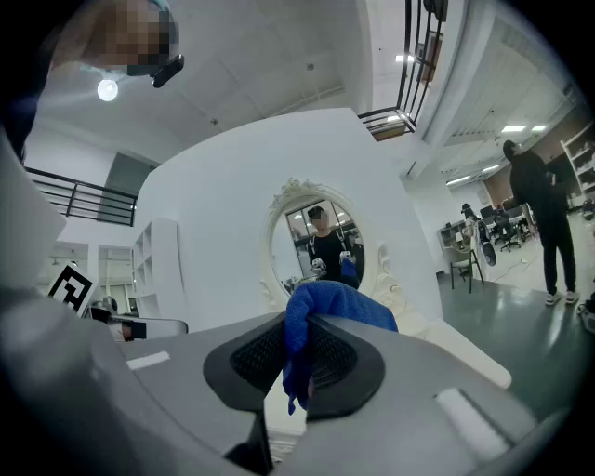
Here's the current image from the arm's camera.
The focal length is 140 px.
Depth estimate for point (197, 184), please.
Its depth is about 1.089 metres.
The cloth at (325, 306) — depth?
I'd say 0.099 metres.
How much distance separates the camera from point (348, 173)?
Somewhere near 0.625 metres.
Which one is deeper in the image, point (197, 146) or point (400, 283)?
It would be point (197, 146).
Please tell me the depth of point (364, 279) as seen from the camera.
About 0.543 metres.
